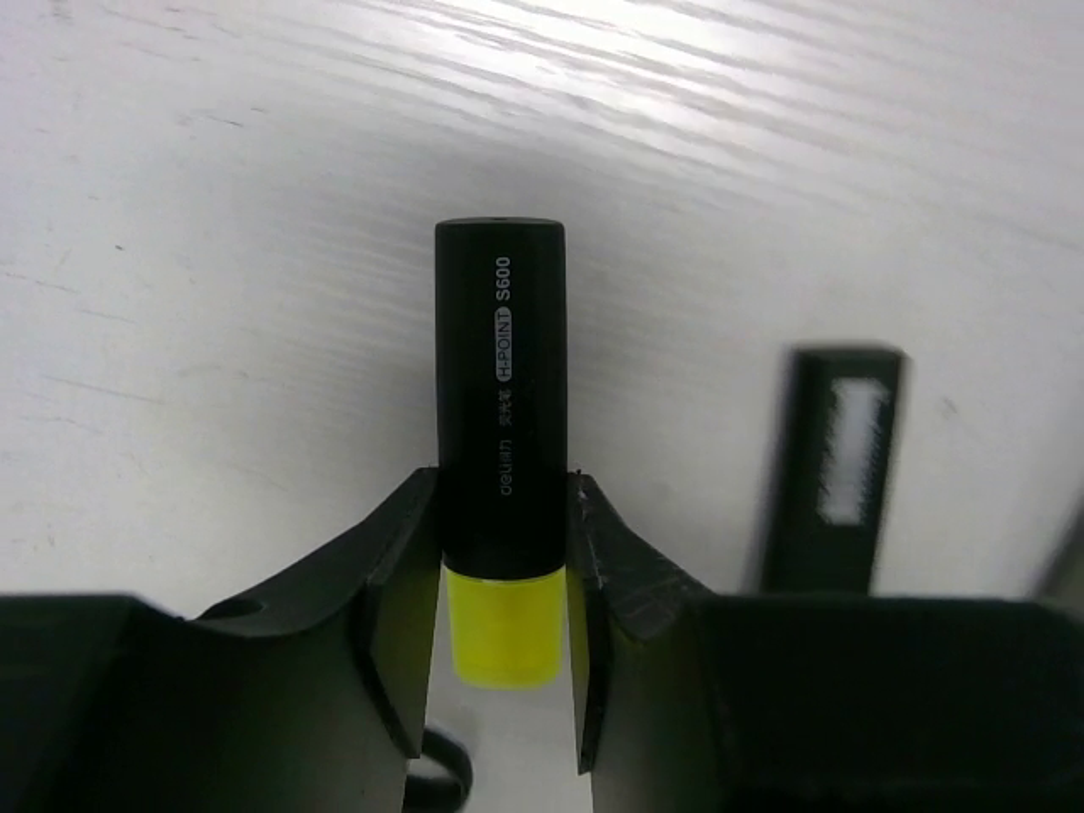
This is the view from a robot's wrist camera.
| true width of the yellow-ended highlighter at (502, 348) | 2.6 cm |
